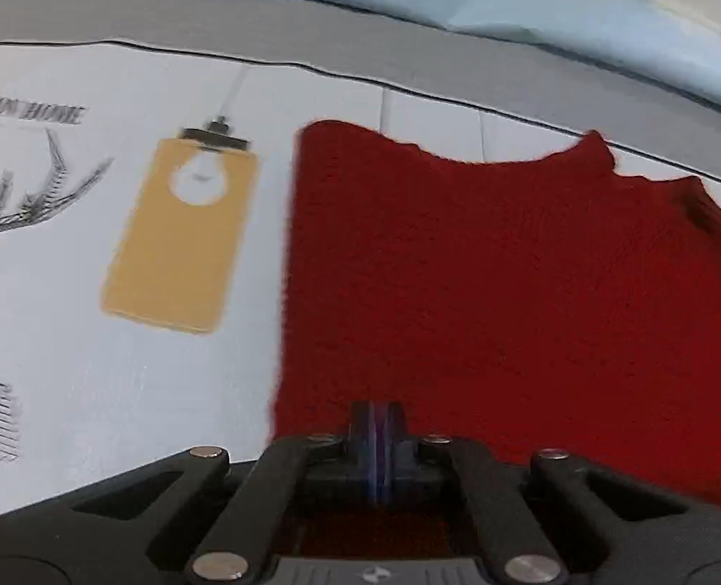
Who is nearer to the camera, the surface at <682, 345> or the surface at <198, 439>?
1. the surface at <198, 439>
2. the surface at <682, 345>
1.
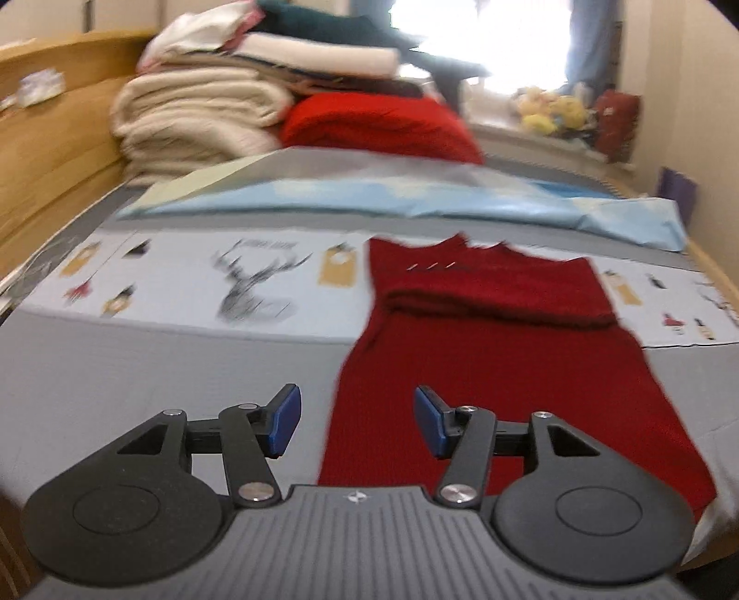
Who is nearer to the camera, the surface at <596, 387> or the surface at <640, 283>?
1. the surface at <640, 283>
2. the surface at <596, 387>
2.
